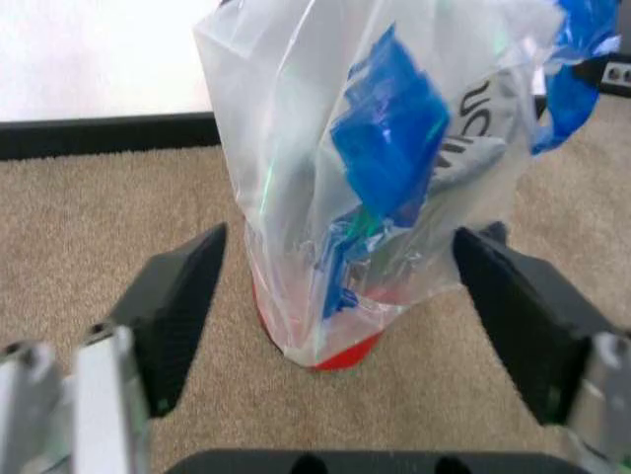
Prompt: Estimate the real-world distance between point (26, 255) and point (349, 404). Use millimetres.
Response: 446 mm

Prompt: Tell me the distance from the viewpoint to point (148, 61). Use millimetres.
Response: 461 mm

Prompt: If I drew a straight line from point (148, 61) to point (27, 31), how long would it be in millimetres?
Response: 136 mm

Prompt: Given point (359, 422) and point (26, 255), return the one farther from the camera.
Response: point (26, 255)

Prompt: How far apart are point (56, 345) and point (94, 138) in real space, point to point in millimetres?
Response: 256 mm

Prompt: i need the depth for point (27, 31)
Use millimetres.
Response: 405 mm

